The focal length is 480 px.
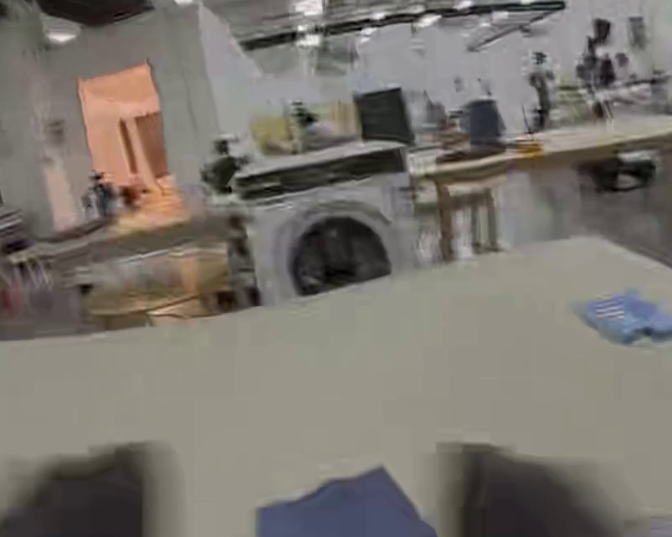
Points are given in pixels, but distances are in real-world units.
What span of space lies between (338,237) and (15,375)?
1113 mm

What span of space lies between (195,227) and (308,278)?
1.460ft

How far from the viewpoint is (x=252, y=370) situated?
32.64 inches

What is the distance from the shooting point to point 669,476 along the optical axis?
0.399m

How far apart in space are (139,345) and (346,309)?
0.482 metres

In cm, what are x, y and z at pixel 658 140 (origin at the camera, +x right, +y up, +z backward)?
(129.9, 48.5, -158.6)

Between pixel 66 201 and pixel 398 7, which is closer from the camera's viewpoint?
pixel 66 201

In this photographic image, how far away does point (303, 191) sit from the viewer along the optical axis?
1.566 m

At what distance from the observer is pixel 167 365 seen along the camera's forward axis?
0.896 m

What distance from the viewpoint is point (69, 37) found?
5.557 meters

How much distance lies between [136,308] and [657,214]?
3461 millimetres

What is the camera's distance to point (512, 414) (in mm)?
577

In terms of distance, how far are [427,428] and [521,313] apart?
1.159 ft

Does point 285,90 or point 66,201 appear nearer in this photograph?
point 66,201

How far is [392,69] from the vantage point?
824.3 cm

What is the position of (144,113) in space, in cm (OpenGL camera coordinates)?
(-271.3, 219.6, -614.6)

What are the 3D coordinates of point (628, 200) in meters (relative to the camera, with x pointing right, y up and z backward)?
(2.482, 0.537, -3.523)

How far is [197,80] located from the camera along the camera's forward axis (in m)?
5.975

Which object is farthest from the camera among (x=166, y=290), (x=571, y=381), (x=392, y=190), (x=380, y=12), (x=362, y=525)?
(x=380, y=12)

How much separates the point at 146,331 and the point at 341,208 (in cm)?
77.4

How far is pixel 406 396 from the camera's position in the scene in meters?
0.670

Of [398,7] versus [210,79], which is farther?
[398,7]

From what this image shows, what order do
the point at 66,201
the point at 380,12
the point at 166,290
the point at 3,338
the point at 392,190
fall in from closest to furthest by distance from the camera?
the point at 392,190 < the point at 166,290 < the point at 3,338 < the point at 66,201 < the point at 380,12
